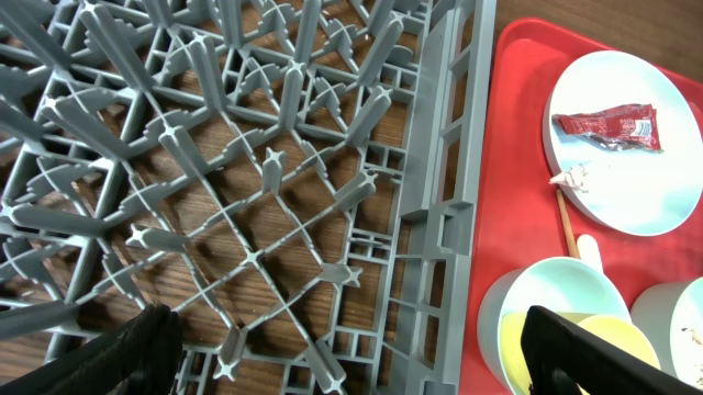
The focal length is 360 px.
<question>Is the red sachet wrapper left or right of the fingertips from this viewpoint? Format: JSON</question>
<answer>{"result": "right"}</answer>
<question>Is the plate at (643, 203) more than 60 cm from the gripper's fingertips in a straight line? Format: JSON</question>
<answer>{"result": false}</answer>
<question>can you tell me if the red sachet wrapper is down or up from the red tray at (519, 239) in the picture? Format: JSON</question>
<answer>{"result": "up"}</answer>
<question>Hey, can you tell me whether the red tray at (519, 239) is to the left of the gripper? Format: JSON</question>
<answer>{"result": false}</answer>
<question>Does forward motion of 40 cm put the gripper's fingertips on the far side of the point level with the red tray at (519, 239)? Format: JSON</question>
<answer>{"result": true}</answer>
